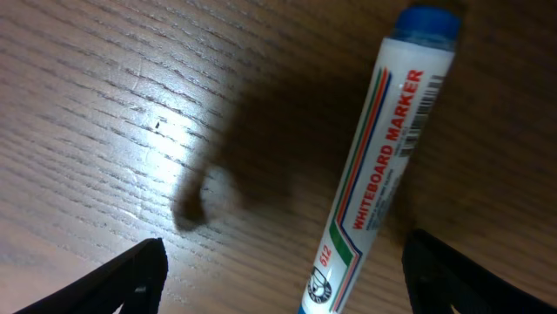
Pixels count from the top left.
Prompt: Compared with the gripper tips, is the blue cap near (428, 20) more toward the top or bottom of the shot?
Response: The blue cap near (428, 20) is nearer the top of the shot than the gripper tips.

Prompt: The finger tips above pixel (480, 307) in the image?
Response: Yes.

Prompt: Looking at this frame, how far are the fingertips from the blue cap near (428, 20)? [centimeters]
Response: 8.0 centimeters in a straight line.

